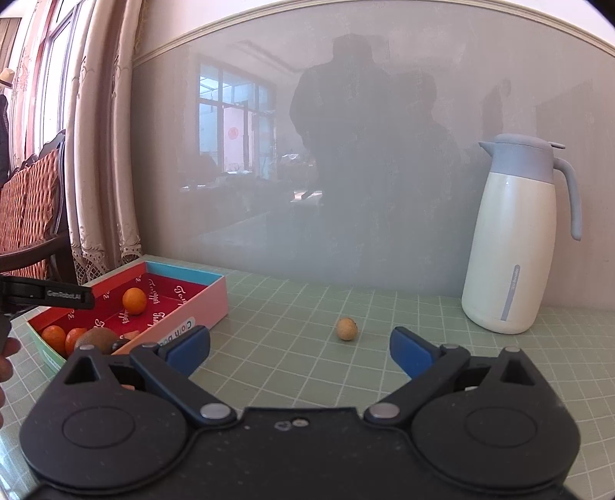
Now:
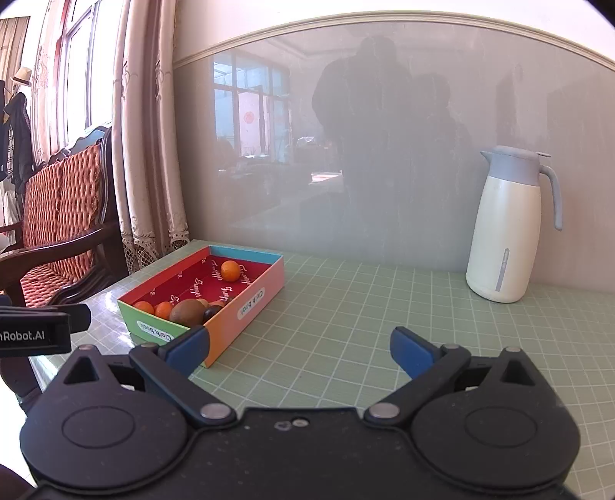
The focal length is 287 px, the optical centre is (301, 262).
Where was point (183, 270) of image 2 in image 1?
[110, 290]
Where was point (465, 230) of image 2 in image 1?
[459, 243]
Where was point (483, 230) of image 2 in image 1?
[485, 241]
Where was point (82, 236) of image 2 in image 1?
[33, 246]
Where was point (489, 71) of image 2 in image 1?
[484, 53]
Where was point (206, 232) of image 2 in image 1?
[163, 247]
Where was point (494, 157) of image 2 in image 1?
[497, 148]
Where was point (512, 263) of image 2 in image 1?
[522, 284]
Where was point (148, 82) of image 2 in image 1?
[107, 80]
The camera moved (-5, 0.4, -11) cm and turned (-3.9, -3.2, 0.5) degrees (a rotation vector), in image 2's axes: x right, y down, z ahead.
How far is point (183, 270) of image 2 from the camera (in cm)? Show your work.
Match in image 1: (110, 290)
Lens distortion: too large to triangulate
Estimated depth ≈ 48.5 cm
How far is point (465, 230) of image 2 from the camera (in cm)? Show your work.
Match in image 1: (459, 243)
Lens distortion: too large to triangulate
Estimated depth ≈ 51.6 cm
